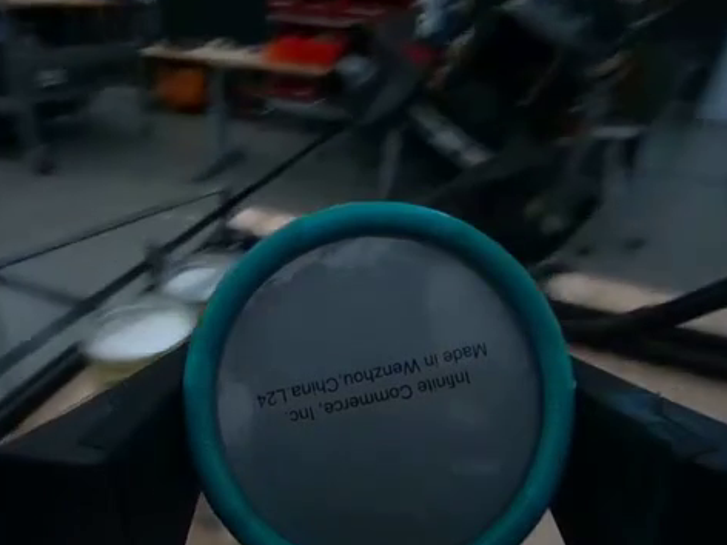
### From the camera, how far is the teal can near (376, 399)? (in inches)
3.3 in

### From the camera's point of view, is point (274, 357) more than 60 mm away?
yep

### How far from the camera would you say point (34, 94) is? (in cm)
306.1 cm

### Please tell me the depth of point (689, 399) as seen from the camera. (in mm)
520 mm

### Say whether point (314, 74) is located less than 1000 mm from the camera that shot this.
nope

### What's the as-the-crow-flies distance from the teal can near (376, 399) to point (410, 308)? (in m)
0.016 m

